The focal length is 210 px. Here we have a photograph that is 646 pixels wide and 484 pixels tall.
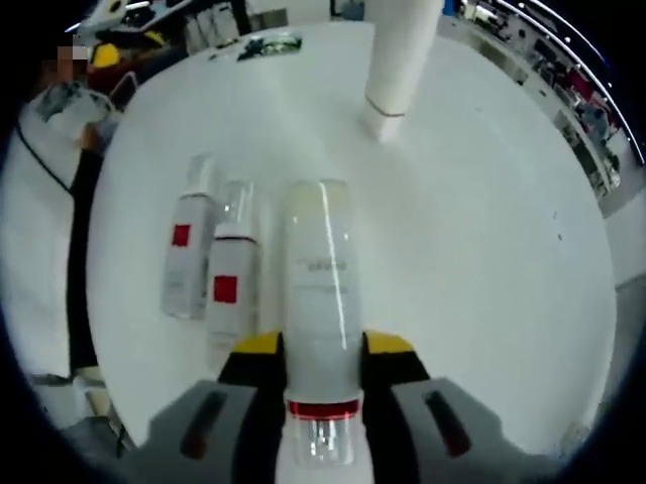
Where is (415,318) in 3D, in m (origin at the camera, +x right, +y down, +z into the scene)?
(0.062, 0.054, 0.129)

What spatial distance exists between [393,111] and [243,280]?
0.166 meters

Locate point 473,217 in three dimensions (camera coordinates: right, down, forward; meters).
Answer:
(0.134, -0.020, 0.155)

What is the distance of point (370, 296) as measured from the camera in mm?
134

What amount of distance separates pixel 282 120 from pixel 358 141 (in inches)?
3.17

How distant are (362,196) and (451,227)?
0.079m

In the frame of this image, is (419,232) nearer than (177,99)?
Yes

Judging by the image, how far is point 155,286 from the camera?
5.13 inches

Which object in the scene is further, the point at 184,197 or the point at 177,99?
the point at 177,99

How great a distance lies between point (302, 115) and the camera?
0.617 feet

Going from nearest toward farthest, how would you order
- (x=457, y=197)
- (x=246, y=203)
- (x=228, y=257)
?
(x=228, y=257)
(x=246, y=203)
(x=457, y=197)

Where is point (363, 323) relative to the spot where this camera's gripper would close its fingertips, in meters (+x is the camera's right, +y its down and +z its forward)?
(0.014, -0.001, 0.000)

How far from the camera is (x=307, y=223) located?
0.117 m

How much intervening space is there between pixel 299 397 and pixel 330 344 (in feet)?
0.108

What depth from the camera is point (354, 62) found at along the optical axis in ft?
0.786

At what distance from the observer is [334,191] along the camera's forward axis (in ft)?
0.414

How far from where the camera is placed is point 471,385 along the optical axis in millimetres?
109

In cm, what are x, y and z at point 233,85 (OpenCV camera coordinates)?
(-12.7, -21.7, 21.6)

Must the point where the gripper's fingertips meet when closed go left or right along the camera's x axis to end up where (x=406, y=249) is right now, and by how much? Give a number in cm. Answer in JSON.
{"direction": "right", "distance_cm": 4.7}

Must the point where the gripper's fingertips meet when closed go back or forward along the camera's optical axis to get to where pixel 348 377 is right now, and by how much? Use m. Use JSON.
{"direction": "back", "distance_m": 0.040}

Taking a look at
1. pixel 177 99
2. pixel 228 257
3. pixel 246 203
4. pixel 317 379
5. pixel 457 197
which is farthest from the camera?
pixel 177 99

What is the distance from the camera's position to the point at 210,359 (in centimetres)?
11.6

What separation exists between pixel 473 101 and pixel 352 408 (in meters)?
0.419

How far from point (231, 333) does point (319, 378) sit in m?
0.053

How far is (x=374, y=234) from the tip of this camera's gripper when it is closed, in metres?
0.067

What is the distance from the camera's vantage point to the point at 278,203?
0.507ft
